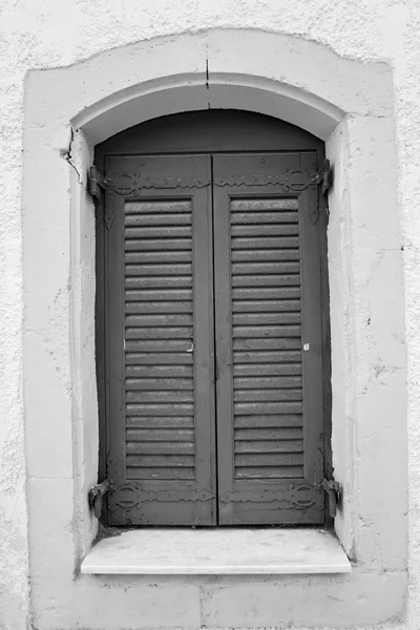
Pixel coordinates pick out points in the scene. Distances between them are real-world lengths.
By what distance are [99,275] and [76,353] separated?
0.46m

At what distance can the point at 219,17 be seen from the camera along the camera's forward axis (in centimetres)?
282

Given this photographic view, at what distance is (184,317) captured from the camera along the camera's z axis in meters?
3.10

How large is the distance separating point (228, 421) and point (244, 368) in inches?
11.3

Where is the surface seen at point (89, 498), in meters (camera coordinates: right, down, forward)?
(-0.58, 0.89, 2.90)

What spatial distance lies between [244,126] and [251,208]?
44 cm

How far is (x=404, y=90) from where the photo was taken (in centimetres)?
280

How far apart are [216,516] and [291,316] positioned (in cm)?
109

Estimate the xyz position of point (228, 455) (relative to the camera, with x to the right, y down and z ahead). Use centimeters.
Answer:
(9, 72, 307)

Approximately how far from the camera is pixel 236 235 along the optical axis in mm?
3096

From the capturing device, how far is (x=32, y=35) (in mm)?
2861

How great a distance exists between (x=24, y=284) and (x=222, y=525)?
1.57 m

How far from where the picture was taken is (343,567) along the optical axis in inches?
107

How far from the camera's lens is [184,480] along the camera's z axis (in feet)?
10.1

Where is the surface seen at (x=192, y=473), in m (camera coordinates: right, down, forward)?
(-0.09, 0.82, 3.09)

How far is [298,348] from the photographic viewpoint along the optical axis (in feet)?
10.1

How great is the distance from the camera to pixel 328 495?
3010mm

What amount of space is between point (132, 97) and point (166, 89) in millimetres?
165
